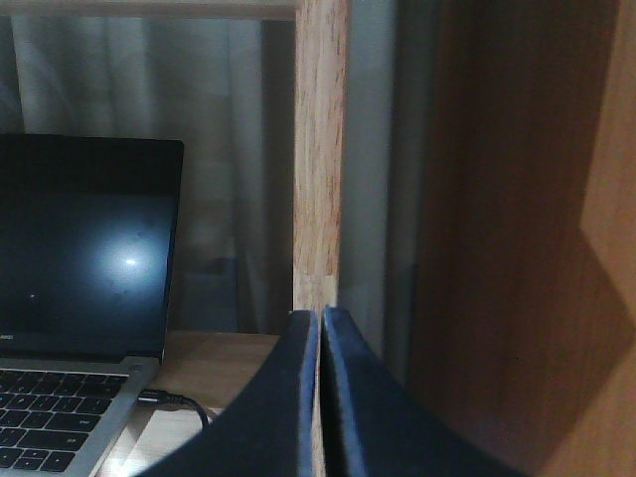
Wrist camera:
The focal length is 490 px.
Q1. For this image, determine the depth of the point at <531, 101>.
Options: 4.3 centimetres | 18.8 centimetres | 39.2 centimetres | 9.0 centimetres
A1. 39.2 centimetres

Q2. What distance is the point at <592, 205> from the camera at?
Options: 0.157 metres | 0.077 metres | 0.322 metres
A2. 0.322 metres

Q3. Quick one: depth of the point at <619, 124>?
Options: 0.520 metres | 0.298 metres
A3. 0.298 metres

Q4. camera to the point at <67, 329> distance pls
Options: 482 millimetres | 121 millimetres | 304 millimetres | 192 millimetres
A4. 482 millimetres

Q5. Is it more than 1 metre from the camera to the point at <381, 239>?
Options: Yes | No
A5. No

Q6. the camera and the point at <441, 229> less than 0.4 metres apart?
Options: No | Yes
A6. No

